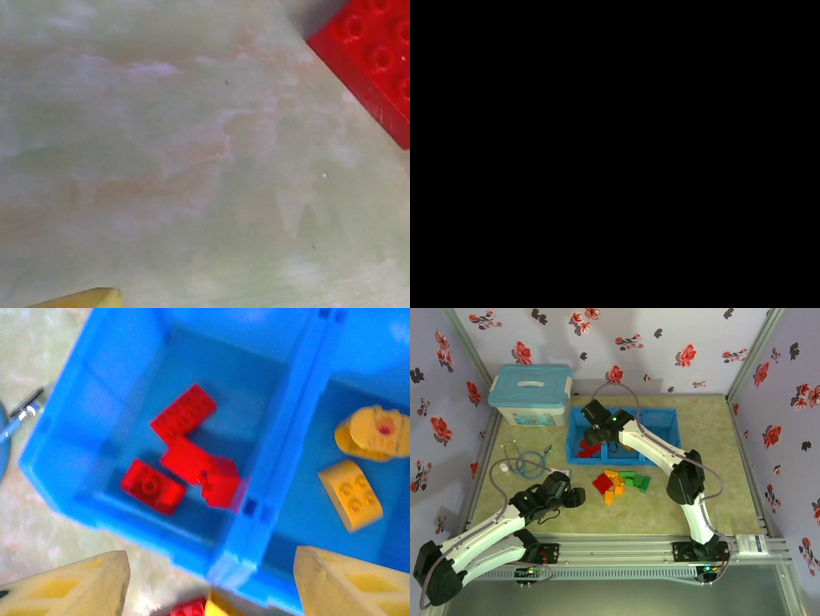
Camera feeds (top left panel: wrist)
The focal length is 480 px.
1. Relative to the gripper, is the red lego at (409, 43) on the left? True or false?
False
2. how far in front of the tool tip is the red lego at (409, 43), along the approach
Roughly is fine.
About 4 in.
